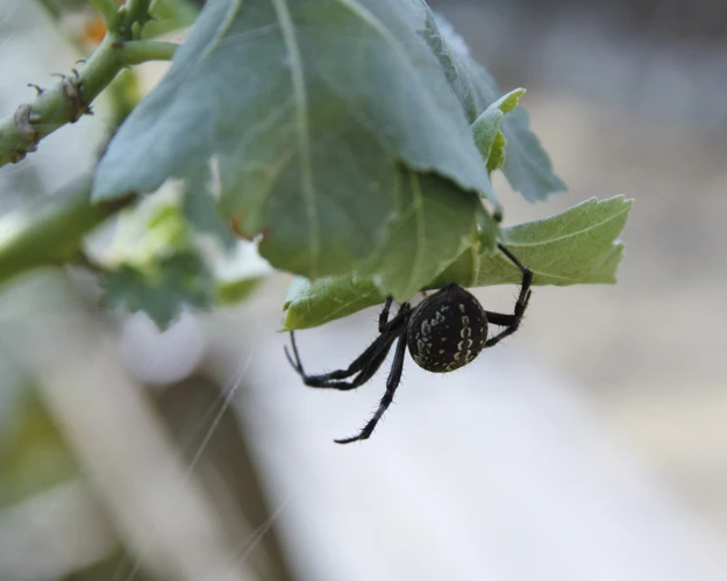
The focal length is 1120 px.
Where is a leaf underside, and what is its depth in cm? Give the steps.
Position in the image: (532, 244)
Edges: (287, 310), (619, 234)
Size in the image = √((619 - 287)² + (310 - 234)²) = 341 px
Actual size ≈ 3.9 cm
Distance from the camera = focal length · actual size / size in the image = 1120 · 3.9 / 341 = 12.8 cm
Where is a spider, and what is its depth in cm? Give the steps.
Position in the image: (425, 339)
Edges: (311, 386), (529, 288)
Size in the image = √((529 - 311)² + (386 - 288)²) = 239 px
Actual size ≈ 3.8 cm
Distance from the camera = focal length · actual size / size in the image = 1120 · 3.8 / 239 = 17.8 cm
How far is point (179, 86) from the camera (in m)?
0.113
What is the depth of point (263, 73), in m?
0.110
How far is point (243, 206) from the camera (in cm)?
10.8
